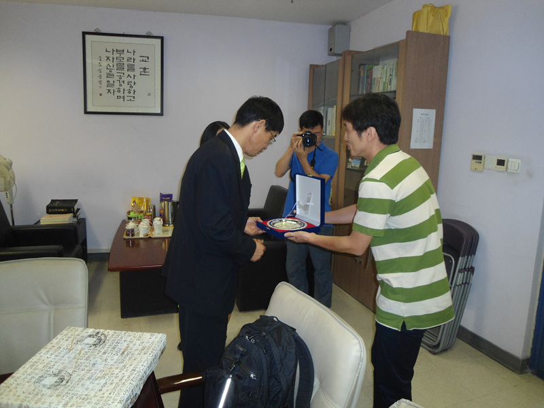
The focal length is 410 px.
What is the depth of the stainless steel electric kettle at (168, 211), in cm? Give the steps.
Edges: (169, 201), (169, 226)
Physical size ~ 27.1 cm
Size in pixels = 226 - 201 = 25 px
Depth = focal length * physical size / size in pixels = 410 * 27.1 / 25 = 444.4 cm
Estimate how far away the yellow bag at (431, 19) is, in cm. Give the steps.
Edges: (412, 18), (450, 18)
Physical size ~ 29.4 cm
Size in pixels = 450 - 412 = 38 px
Depth = focal length * physical size / size in pixels = 410 * 29.4 / 38 = 317.2 cm
